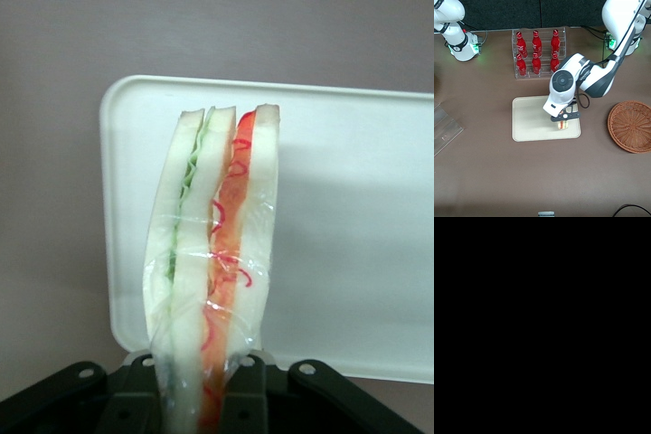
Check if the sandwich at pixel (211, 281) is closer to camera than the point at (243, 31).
Yes.
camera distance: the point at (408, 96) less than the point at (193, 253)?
No.
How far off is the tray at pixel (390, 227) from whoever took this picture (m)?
0.298 m.
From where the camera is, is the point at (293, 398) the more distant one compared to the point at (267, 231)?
No.
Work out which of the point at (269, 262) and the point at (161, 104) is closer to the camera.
The point at (269, 262).
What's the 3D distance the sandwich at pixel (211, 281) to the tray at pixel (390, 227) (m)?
0.232 m.
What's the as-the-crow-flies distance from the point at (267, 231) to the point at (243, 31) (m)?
0.201 m.
